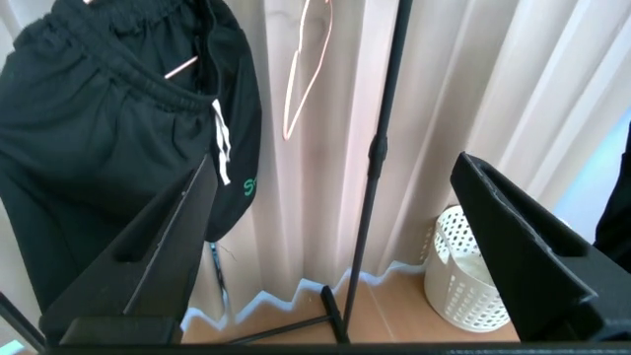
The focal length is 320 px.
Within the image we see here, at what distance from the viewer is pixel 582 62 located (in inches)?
34.09

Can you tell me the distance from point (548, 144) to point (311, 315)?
1027 mm

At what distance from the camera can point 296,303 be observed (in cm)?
123.8

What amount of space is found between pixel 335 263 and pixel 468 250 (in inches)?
24.56

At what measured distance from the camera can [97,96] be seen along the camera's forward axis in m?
0.33

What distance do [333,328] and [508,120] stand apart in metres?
0.90

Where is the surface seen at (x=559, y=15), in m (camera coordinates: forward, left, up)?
(0.741, -0.574, 0.377)

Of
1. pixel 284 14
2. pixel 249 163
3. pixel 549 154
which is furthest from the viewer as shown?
pixel 549 154

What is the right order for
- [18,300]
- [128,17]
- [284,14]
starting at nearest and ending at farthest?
1. [128,17]
2. [284,14]
3. [18,300]

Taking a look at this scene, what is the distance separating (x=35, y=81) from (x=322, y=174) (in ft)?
2.25

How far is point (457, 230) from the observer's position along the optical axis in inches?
51.47

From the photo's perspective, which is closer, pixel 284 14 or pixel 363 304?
pixel 284 14

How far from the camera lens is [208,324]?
1.15 metres

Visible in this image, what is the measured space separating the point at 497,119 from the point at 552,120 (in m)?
0.23

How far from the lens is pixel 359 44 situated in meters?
0.65

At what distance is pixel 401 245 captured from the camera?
1292 mm

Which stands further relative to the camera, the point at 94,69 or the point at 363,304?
the point at 363,304

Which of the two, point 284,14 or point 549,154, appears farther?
point 549,154

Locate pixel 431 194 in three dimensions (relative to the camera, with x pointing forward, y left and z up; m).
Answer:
(1.106, -0.410, -0.057)

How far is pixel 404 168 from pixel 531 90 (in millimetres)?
403

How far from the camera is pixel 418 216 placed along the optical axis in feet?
3.88

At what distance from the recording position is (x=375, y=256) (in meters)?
1.24

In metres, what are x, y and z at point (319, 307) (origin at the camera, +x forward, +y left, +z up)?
(1.232, -0.032, -0.494)
